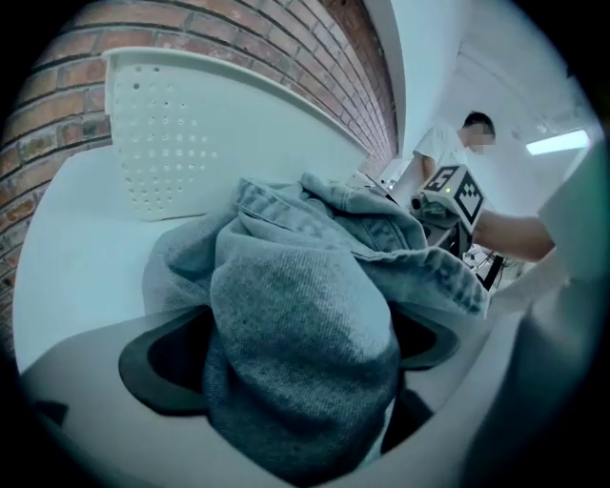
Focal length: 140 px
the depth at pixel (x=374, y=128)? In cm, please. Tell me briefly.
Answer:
It's about 91 cm away.
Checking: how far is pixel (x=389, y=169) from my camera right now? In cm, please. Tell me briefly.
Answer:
That's 246 cm.
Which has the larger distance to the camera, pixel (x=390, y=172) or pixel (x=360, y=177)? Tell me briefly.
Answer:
Pixel (x=390, y=172), it's more distant.
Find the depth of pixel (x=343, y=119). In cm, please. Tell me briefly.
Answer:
It's roughly 63 cm from the lens.
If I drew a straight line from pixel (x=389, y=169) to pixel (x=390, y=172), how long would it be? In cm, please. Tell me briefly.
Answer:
My estimate is 6 cm.
